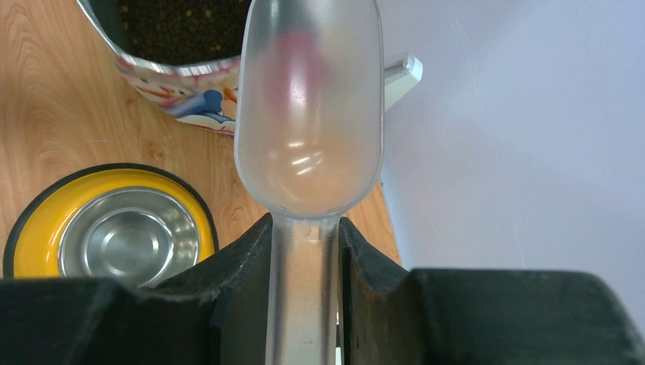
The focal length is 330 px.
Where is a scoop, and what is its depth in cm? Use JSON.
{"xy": [309, 93], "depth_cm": 13.3}
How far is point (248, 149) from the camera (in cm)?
12.9
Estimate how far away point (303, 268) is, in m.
0.125
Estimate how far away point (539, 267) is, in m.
0.528
